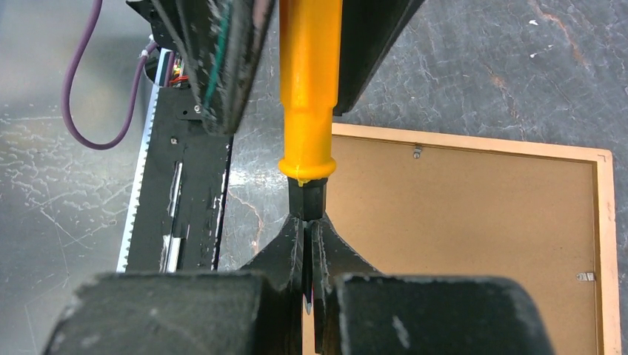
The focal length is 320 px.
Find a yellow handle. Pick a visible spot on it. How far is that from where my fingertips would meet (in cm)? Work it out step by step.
Where the fingertips would meet: at (309, 214), depth ≈ 15.0 cm
Yellow handle: at (310, 18), depth ≈ 8.5 cm
Forward = object depth − fingertip depth = 8.5 − 15.0 = -6.5 cm
Right of the fingertips ≈ 0.1 cm
Down from the fingertips ≈ -5.9 cm
Distance = √(forward² + right² + down²) = √((-6.5)² + 0.1² + (-5.9)²) = 8.8 cm
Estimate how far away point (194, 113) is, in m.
0.429
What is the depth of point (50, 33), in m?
0.505
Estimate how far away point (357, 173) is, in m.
0.381
